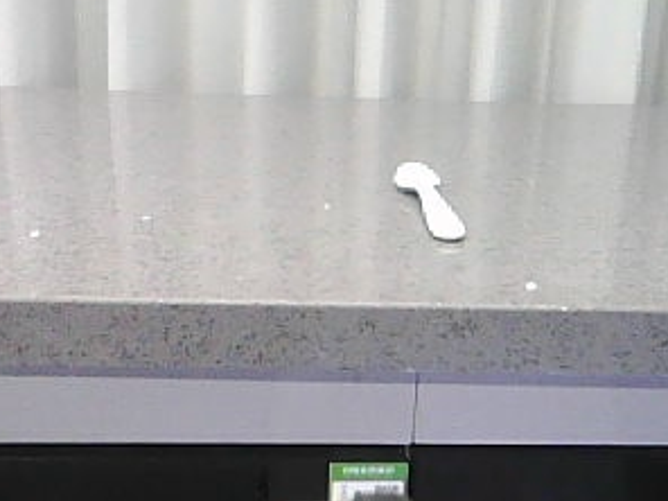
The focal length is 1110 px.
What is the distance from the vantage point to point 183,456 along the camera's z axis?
2.014ft

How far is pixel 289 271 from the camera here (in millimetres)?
628

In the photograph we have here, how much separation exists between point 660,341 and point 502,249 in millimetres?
125

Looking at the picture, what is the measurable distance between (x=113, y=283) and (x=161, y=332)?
0.043 meters

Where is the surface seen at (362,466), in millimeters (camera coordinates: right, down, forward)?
(16, 121, 623)

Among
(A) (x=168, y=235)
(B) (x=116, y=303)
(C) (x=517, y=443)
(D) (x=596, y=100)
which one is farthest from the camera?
(D) (x=596, y=100)

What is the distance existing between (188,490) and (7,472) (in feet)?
0.323

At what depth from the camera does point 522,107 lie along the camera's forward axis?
1147mm

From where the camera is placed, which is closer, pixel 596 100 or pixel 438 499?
pixel 438 499

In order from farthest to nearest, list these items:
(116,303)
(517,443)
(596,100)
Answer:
(596,100), (517,443), (116,303)

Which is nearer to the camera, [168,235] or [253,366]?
[253,366]

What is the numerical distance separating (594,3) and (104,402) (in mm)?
788

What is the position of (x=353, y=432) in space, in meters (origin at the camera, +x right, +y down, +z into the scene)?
(0.011, 0.101, 0.614)

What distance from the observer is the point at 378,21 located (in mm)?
1167

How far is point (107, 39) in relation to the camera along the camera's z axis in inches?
46.26

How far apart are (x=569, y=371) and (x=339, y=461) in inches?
5.38

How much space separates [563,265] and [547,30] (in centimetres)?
62.6

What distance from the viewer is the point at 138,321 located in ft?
1.902

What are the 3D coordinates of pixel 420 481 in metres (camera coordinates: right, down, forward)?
(0.050, 0.131, 0.628)

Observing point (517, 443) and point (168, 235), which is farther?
point (168, 235)

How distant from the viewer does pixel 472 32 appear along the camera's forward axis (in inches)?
46.93

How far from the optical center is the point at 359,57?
1.191 metres

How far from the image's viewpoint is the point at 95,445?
0.607 meters
